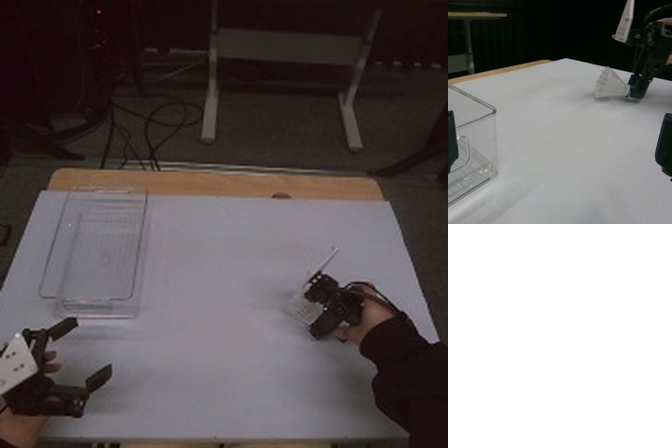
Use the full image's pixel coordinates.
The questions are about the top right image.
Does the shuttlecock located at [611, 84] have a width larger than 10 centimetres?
No

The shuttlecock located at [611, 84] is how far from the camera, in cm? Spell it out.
Forty-one centimetres

